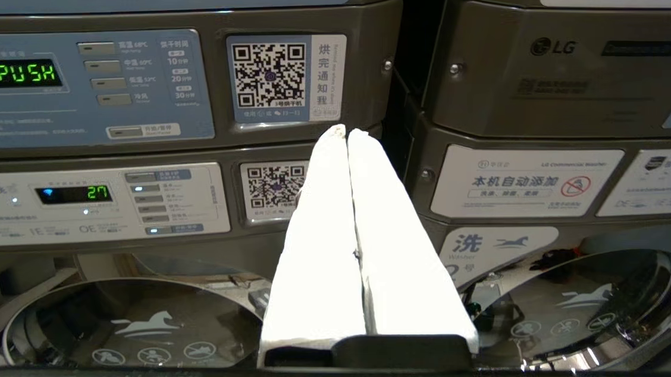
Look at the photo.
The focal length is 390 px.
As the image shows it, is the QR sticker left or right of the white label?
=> left
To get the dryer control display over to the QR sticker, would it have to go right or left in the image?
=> right
